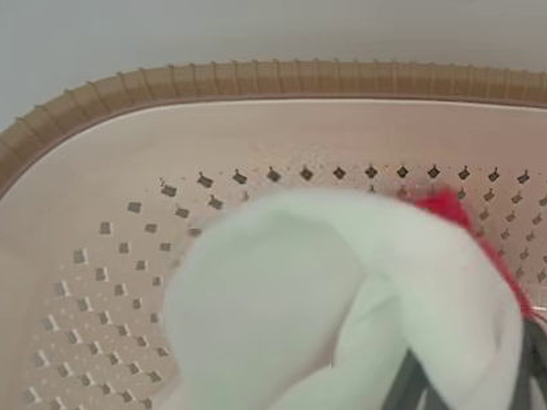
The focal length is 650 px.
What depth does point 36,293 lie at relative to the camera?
0.757ft

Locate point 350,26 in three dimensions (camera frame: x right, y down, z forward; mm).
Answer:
(25, -59, 219)

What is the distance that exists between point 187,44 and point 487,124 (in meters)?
0.103

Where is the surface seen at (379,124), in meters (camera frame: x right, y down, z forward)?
(0.034, -0.027, 0.215)

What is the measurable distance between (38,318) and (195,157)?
0.228 ft

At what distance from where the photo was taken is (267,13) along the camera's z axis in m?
0.218

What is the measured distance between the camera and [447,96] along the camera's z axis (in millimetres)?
205

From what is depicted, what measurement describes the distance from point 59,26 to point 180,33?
0.035 meters

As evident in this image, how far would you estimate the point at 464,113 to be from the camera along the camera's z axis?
20.7 centimetres

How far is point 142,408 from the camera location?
0.283 metres

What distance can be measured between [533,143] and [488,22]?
1.76 inches

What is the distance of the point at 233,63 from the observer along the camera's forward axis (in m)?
0.216

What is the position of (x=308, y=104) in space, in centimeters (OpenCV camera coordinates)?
(1.1, -3.1, 21.1)

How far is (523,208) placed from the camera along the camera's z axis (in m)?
0.244

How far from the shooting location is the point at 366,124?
216mm

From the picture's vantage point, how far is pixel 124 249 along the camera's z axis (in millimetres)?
255
